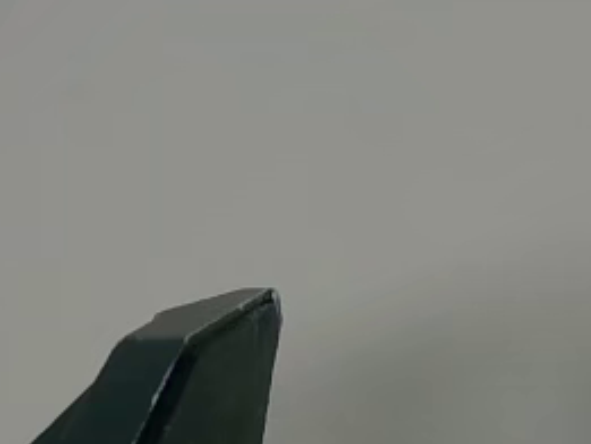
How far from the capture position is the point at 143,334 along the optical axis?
8.1 cm

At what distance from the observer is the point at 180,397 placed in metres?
0.074

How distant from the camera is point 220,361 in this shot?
0.084m

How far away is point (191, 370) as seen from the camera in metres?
0.077

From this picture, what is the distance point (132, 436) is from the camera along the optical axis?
0.227 ft

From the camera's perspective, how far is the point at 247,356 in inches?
3.72
